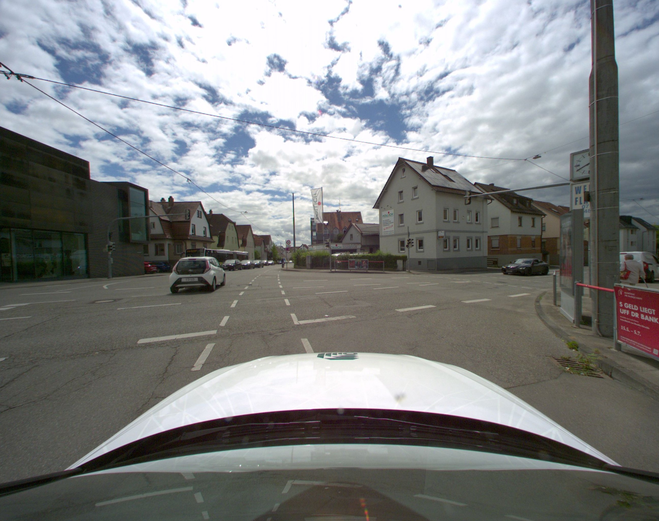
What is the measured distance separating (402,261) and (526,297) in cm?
1459

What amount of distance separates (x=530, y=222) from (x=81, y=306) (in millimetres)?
44988

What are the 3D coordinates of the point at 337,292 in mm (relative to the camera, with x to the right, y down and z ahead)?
(140, 1316, 9792)

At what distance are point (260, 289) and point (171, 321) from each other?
487 centimetres

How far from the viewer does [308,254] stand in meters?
29.8

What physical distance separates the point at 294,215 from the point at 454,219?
71.9 ft

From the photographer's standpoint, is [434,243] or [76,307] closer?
[76,307]

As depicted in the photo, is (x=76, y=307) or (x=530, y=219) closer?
(x=76, y=307)

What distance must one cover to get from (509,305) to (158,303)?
437 inches

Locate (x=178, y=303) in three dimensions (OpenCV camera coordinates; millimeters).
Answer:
(-4643, 1310, 7343)

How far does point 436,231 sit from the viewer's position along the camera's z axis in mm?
25488

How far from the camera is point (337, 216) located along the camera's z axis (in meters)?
65.5

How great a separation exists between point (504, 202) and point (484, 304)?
31.8 m

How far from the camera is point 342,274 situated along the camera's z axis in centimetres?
2123

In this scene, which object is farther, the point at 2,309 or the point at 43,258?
the point at 43,258

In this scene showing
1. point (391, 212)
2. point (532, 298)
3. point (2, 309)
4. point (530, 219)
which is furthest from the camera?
point (530, 219)

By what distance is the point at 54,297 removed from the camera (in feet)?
29.1

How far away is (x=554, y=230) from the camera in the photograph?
40.5m

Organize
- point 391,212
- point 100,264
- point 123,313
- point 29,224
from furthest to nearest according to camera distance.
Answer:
point 391,212 → point 100,264 → point 29,224 → point 123,313

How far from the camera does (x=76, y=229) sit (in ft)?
66.0

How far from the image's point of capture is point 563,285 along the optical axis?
6.40 m

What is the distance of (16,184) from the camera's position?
1611 centimetres

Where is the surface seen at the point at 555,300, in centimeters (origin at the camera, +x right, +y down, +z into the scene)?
(699, 128, 779)
